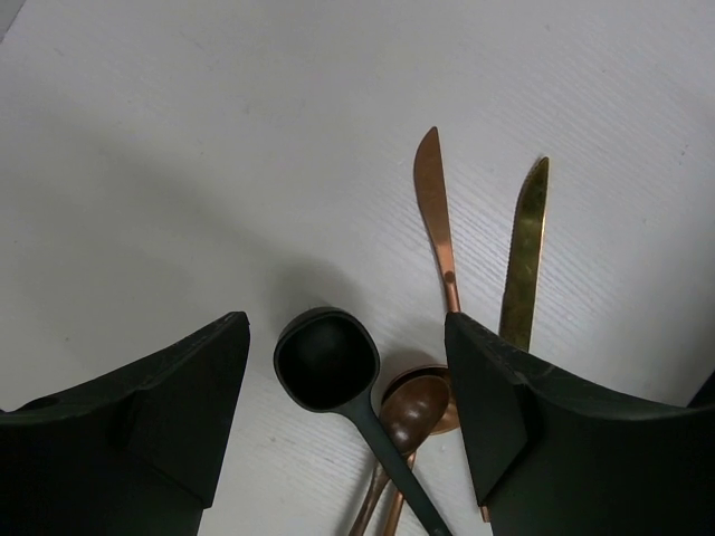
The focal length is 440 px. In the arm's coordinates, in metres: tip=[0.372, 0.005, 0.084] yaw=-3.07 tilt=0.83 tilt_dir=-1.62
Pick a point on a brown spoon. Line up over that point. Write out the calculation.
Brown spoon: at (413, 410)
Where the gripper would land: (332, 302)
Error right in the picture ~ 0.037 m
Error up in the picture ~ -0.053 m
Picture right, in the arm's axes = (cos(yaw), sin(yaw)) = (cos(-3.07), sin(-3.07)) = (-0.997, -0.072)
Picture up, in the arm's axes = (-sin(yaw), cos(yaw)) = (0.072, -0.997)
Move = error right * picture right + error up * picture up = 0.037 * (-0.997, -0.072) + (-0.053) * (0.072, -0.997) = (-0.041, 0.050) m
New position = tip + move = (0.372, 0.005) + (-0.041, 0.050) = (0.331, 0.055) m
Distance to move = sqrt((-0.041)**2 + 0.050**2) = 0.065 m
Lined up already (within 0.02 m)? 0.065 >= 0.02, so no
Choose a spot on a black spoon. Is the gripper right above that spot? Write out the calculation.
Black spoon: at (326, 360)
Where the gripper would land: (332, 302)
Error right in the picture ~ -0.003 m
Error up in the picture ~ -0.028 m
Picture right, in the arm's axes = (cos(yaw), sin(yaw)) = (cos(-3.07), sin(-3.07)) = (-0.997, -0.072)
Picture up, in the arm's axes = (-sin(yaw), cos(yaw)) = (0.072, -0.997)
Move = error right * picture right + error up * picture up = -0.003 * (-0.997, -0.072) + (-0.028) * (0.072, -0.997) = (0.001, 0.028) m
New position = tip + move = (0.372, 0.005) + (0.001, 0.028) = (0.373, 0.033) m
Distance to move = sqrt(0.001**2 + 0.028**2) = 0.028 m
Lined up (within 0.02 m)? 0.028 >= 0.02, so no
